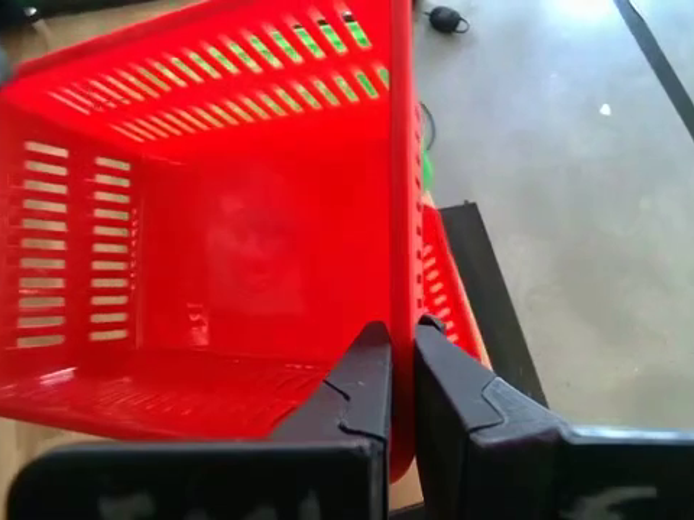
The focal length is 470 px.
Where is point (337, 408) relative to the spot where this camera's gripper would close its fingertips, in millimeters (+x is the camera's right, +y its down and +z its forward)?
(-13, 2, -44)

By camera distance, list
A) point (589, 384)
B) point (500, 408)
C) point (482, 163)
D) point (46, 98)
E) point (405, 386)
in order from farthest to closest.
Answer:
point (482, 163)
point (589, 384)
point (46, 98)
point (405, 386)
point (500, 408)

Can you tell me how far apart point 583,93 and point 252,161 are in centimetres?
182.3

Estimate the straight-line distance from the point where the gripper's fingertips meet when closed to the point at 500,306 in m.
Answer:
0.796

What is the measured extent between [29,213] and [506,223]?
1454 mm

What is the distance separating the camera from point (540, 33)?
178.9 cm

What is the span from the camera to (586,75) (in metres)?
1.735

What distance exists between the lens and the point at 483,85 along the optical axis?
168.3cm

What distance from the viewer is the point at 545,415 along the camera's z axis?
0.210ft

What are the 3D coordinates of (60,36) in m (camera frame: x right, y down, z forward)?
(-0.324, -0.252, 0.527)

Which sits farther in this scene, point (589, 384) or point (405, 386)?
point (589, 384)

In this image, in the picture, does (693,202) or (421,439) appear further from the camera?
(693,202)

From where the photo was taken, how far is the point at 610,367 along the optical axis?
4.462 feet

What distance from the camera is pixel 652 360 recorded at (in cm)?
137.7

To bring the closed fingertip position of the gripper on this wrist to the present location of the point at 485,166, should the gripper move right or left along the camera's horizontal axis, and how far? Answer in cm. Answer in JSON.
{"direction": "right", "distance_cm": 45.2}

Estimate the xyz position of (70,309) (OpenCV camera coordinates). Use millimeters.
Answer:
(-134, 24, 226)

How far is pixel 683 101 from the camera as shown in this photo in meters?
1.725

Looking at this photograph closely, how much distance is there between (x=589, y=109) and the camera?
1.683 metres

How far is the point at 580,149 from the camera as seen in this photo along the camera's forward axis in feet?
5.311

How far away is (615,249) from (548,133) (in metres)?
0.459

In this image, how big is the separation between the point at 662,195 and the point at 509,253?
611 mm

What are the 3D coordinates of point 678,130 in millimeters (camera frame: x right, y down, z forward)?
(1206, -470, 1678)

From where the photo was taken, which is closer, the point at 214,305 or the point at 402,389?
the point at 402,389

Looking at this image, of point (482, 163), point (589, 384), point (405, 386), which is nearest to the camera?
point (405, 386)

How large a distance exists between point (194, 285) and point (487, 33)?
6.122ft

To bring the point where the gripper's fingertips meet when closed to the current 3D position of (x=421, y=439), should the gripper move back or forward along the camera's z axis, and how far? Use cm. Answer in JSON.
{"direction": "back", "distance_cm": 2.5}

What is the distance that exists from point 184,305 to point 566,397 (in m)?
1.344
